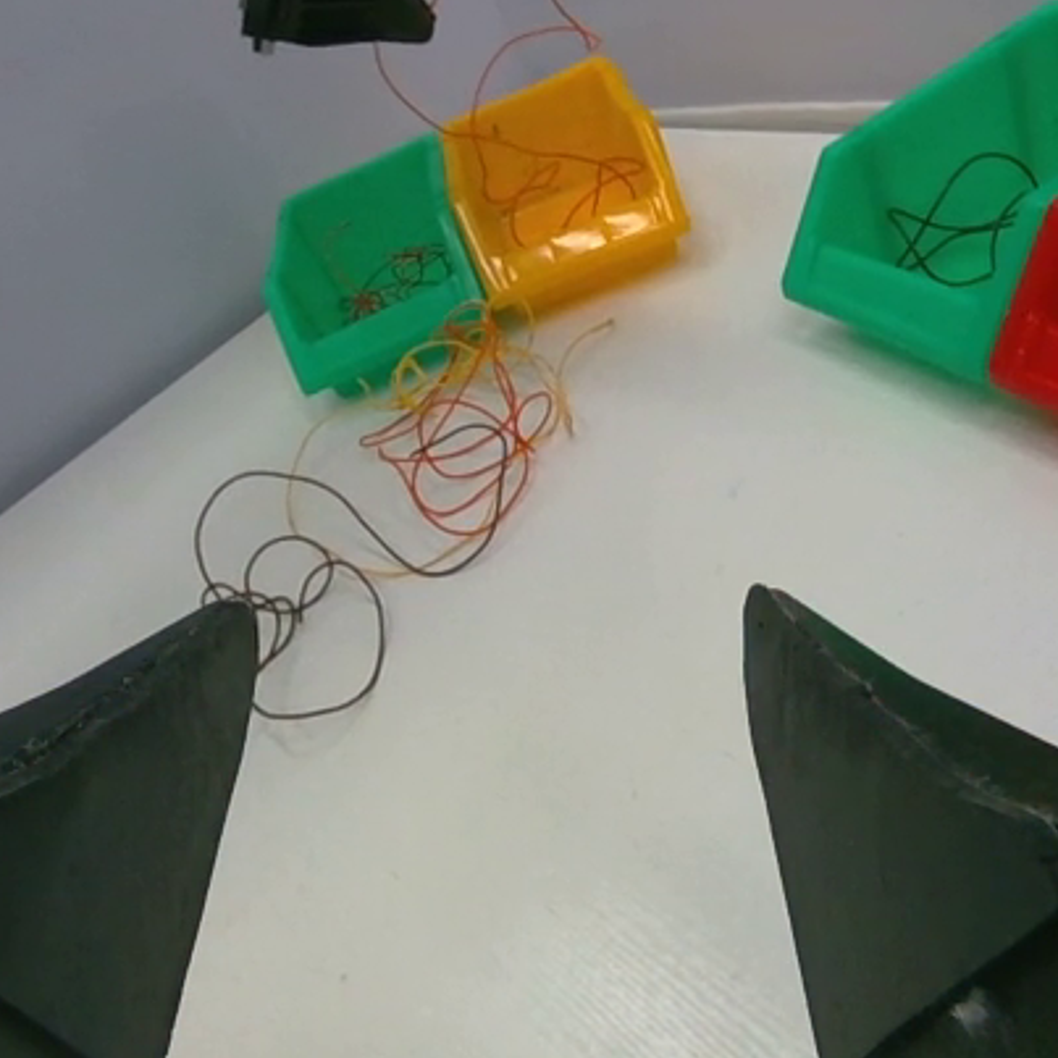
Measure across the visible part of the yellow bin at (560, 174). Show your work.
Real size ≈ 12.3 cm
Opposite edges: (459, 226), (662, 147)
Apparent size = √((662 - 459)² + (226 - 147)²) = 218 px
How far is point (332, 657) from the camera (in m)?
0.458
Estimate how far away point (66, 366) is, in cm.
73.9
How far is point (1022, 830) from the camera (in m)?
0.066
